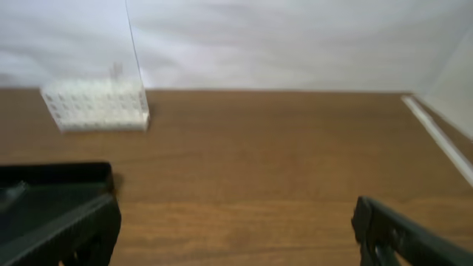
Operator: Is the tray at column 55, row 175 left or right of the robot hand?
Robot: The tray at column 55, row 175 is positioned to the gripper's left.
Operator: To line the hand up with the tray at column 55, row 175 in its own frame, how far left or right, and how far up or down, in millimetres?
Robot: The sideways and vertical offset from the gripper's axis to the tray at column 55, row 175 is 291 mm to the left and 163 mm down.
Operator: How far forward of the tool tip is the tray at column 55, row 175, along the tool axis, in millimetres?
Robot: The forward offset of the tray at column 55, row 175 from the gripper's fingertips along the gripper's pointing direction is 227 mm.
